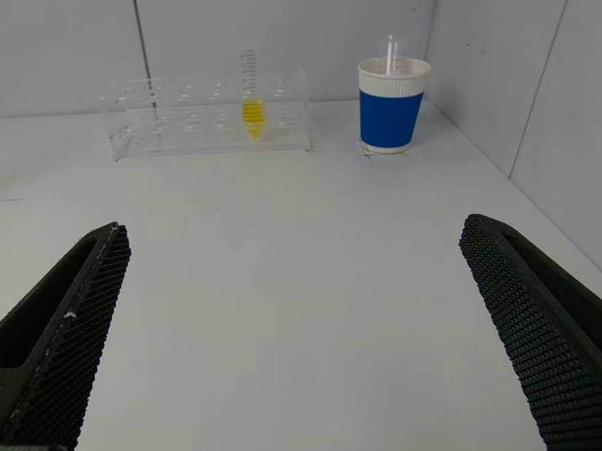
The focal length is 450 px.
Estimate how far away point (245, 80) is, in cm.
63.3
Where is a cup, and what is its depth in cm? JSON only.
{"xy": [392, 82], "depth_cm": 45.5}
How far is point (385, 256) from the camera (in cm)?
36.0
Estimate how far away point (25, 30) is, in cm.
60.6
